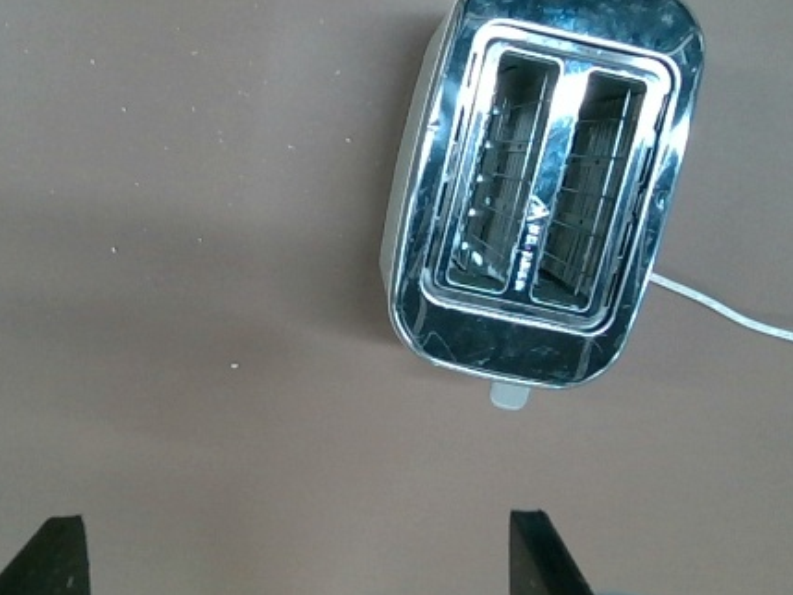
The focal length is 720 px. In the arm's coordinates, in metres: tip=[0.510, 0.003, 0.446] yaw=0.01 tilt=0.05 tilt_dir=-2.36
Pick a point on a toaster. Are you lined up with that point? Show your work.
Toaster: pixel (553, 100)
Spot straight below the gripper: (346, 257)
Gap right in the image ~ 0.125 m
Gap up in the image ~ 0.114 m
Image right, in the arm's axes = (cos(yaw), sin(yaw)) = (cos(0.01), sin(0.01)) = (1.000, 0.010)
Image up, in the arm's axes = (-sin(yaw), cos(yaw)) = (-0.010, 1.000)
Move = gap right * image right + gap up * image up = 0.125 * (1.000, 0.010) + 0.114 * (-0.010, 1.000) = (0.124, 0.115) m
Target = tip + move = (0.510, 0.003) + (0.124, 0.115) = (0.634, 0.118) m
Distance to move = sqrt(0.124**2 + 0.115**2) = 0.169 m
Lined up (within 0.02 m)? 0.169 >= 0.02, so no
